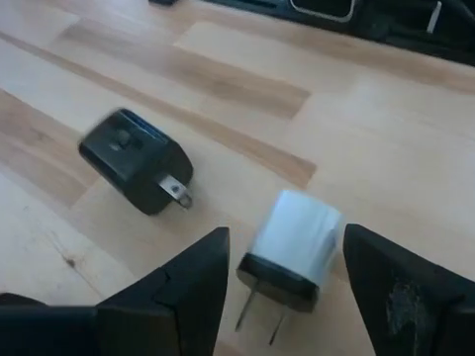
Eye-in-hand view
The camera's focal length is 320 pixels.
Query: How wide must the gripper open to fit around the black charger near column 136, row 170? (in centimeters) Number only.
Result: 3.1
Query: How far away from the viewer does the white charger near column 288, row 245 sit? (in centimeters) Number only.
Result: 10.7
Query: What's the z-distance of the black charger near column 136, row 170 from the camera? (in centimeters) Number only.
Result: 13.2
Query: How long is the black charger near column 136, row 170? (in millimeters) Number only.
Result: 55
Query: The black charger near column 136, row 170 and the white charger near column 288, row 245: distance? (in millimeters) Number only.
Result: 71
